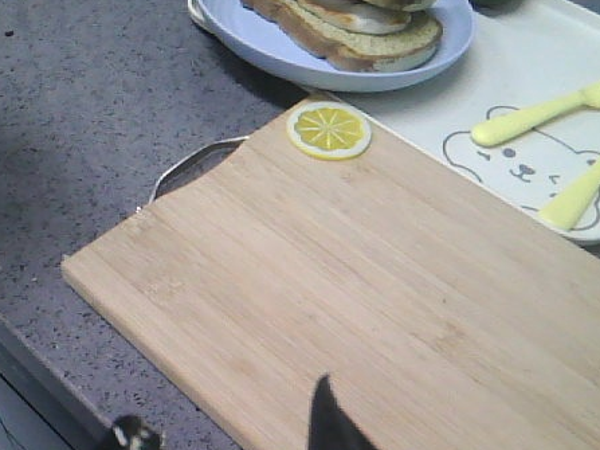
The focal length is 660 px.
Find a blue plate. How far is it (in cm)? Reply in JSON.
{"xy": [228, 12], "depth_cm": 54.0}
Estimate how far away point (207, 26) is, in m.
0.544
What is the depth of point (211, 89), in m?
0.507
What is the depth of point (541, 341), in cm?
36.5
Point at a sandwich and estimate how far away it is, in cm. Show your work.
Pixel: (365, 22)
Edge pixels: (274, 22), (438, 22)
Apparent span = 438 − 274 = 164 px
Real span ≈ 12.8 cm
Distance from the camera = focal length × real span / apparent span = 660 × 12.8 / 164 = 51.5 cm
